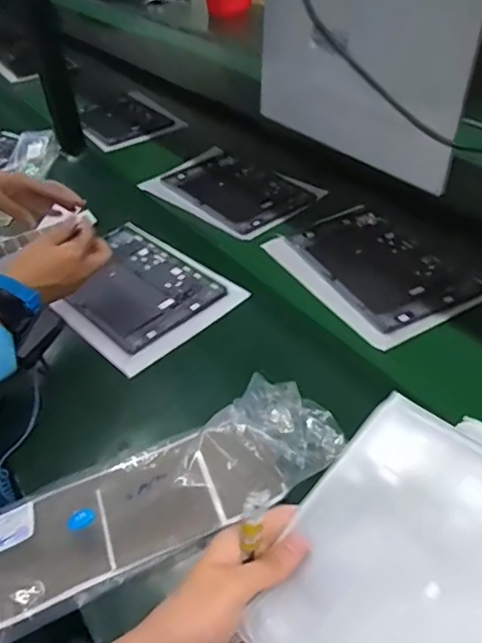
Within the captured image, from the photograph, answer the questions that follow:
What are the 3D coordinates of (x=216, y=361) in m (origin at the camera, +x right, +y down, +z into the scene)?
(-0.031, 0.050, 0.711)

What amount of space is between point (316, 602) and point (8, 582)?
1.018 feet

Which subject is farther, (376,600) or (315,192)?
(315,192)

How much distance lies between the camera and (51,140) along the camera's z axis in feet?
3.673

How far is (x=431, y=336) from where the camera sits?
71.3 cm

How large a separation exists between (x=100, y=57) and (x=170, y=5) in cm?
91.9

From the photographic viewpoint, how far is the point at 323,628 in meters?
0.342

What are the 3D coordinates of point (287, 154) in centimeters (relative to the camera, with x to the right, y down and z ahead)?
(11.6, -41.7, 142.3)

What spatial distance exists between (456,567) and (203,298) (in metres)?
0.498

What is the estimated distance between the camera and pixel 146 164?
1194mm

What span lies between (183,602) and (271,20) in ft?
2.891

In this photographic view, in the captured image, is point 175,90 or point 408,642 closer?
point 408,642

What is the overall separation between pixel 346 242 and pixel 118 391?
1.349 ft

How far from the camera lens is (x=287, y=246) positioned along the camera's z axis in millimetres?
865

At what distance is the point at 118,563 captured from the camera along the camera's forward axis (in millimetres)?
516

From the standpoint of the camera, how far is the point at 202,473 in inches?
21.47

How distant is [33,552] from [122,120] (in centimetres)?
92.9

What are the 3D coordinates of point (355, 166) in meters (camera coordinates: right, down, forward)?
(0.283, -0.385, 1.410)

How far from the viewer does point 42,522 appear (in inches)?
21.24

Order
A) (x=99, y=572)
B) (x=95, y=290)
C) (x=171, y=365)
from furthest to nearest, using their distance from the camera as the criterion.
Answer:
(x=95, y=290)
(x=171, y=365)
(x=99, y=572)

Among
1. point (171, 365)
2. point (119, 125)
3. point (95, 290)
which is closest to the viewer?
point (171, 365)

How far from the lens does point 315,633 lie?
34.1 cm

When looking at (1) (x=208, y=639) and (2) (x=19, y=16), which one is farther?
(2) (x=19, y=16)
